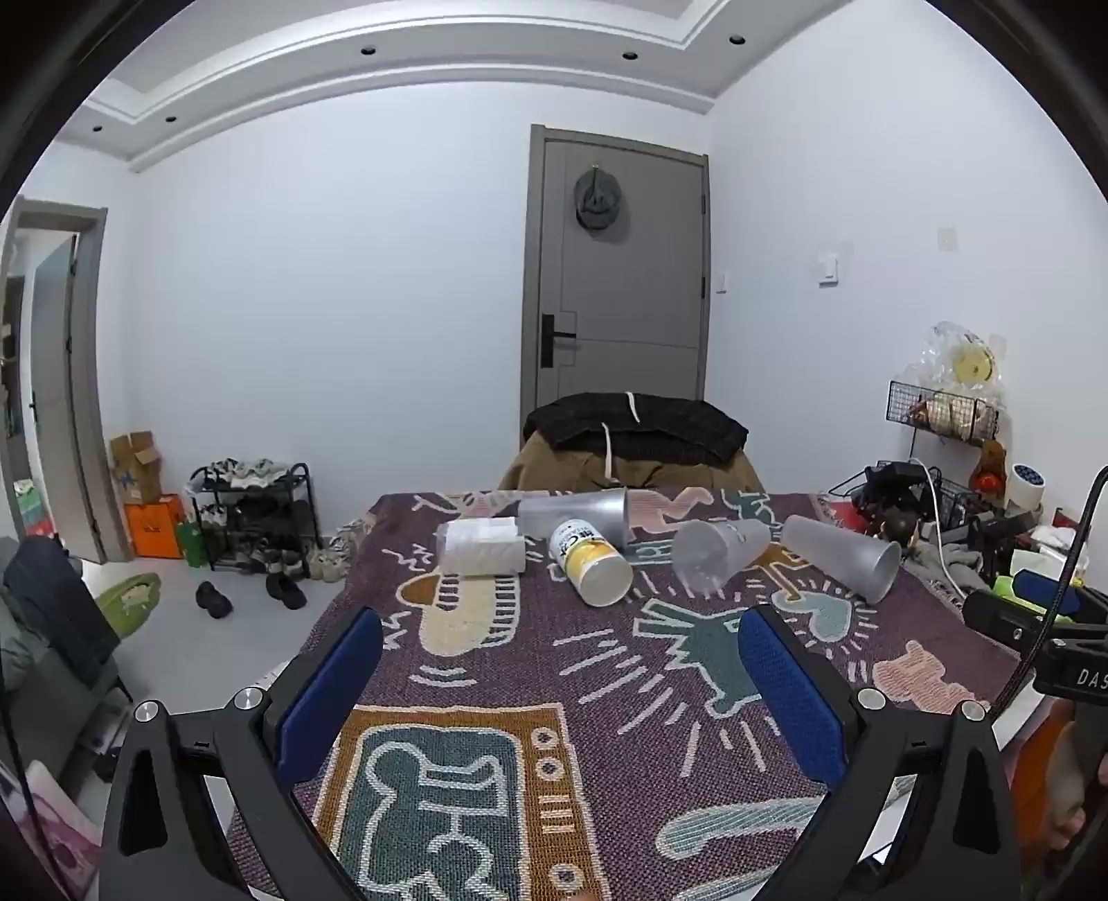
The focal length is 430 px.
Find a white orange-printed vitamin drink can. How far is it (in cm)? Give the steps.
Pixel: (602, 576)
Opposite edges: (569, 578), (611, 545)
Size in pixels = √((611 − 569)² + (578 − 545)²) = 53 px
True size ≈ 5.8 cm
Distance from the camera = focal length × true size ÷ size in pixels = 430 × 5.8 ÷ 53 = 47.1 cm
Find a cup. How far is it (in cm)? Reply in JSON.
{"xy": [859, 561], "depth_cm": 43.2}
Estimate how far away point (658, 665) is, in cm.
36.4
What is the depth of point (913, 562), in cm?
49.5
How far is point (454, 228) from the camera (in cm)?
157.1
